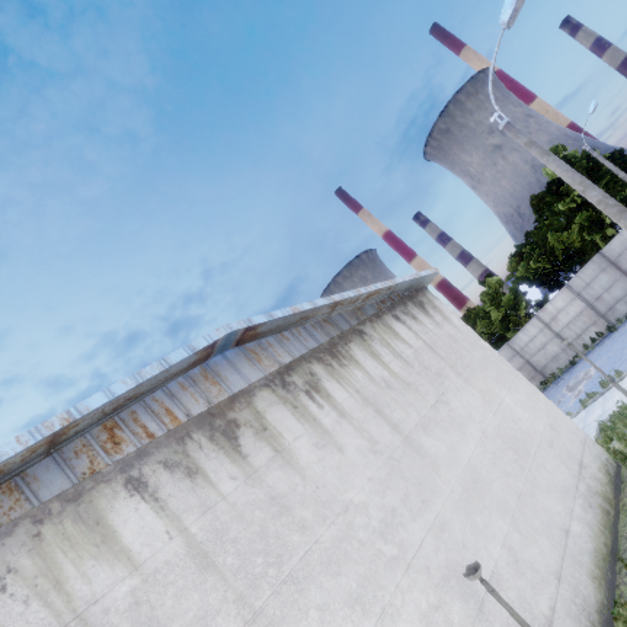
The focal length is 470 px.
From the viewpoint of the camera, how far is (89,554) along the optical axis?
5.83 metres

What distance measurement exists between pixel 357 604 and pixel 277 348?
4.77 metres

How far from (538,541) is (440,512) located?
253cm

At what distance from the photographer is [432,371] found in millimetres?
11687

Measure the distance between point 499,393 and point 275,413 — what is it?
23.2ft

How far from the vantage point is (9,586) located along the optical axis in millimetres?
5349

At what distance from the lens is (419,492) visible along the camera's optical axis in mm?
8662

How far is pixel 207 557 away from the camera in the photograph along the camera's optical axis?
6.32 m

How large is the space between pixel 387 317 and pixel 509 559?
248 inches

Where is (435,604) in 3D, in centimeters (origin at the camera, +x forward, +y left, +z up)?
(719, -195, -457)

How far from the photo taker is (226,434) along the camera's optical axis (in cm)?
776

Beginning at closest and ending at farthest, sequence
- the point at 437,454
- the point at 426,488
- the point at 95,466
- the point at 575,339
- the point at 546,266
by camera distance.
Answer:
1. the point at 95,466
2. the point at 426,488
3. the point at 437,454
4. the point at 575,339
5. the point at 546,266

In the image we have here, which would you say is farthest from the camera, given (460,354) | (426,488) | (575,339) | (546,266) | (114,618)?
(546,266)

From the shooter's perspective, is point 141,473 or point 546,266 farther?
point 546,266

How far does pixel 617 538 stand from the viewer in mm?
10307

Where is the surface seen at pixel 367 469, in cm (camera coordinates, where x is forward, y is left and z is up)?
(850, -103, -285)

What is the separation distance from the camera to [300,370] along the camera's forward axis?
9553mm

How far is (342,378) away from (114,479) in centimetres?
475

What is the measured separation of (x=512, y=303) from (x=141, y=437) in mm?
29394

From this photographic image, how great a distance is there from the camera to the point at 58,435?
20.4 ft

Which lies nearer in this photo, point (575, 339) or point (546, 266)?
point (575, 339)

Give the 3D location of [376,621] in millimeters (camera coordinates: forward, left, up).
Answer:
(6626, -928, -4380)

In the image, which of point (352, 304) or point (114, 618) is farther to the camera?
point (352, 304)
